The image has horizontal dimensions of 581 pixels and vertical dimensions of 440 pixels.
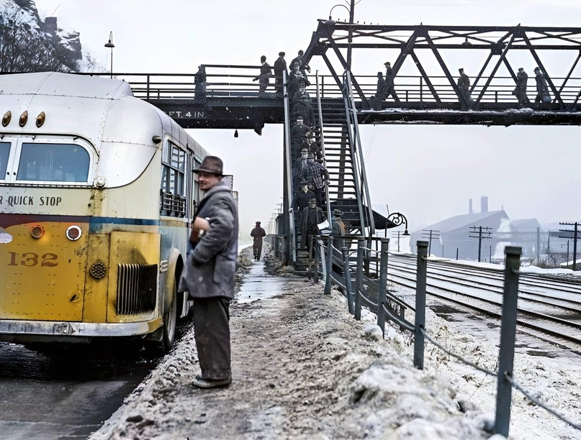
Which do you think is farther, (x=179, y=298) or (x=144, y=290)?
(x=179, y=298)

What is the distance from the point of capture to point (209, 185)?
5.64 m

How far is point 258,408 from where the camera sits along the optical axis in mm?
4996

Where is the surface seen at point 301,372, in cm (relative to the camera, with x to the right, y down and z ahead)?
(10, 140, 599)

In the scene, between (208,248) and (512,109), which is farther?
(512,109)

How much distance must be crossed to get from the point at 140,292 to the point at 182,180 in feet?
7.99

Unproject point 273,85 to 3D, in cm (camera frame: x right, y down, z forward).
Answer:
(-60, -486, 2355)

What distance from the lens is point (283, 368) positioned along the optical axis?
6.27 metres

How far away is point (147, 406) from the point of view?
4988 mm

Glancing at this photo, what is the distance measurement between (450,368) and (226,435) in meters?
4.89

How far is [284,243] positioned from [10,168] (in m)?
13.6

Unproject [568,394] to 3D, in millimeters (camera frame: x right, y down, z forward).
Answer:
(3365, 2114, 7871)

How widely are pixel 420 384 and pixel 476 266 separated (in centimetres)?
3173

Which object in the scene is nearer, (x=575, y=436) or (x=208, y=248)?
(x=208, y=248)

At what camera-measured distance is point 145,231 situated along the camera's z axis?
6660 millimetres

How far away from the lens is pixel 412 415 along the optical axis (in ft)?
13.2

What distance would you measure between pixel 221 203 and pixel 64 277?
6.52 feet

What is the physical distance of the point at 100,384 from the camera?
6496 millimetres

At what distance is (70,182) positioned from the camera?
21.2ft

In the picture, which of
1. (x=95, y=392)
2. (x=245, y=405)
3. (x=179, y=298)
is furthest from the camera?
(x=179, y=298)

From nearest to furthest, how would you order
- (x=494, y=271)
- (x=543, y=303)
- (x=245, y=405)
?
(x=245, y=405) < (x=543, y=303) < (x=494, y=271)

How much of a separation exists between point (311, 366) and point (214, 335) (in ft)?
3.62

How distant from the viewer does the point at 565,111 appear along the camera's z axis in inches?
998
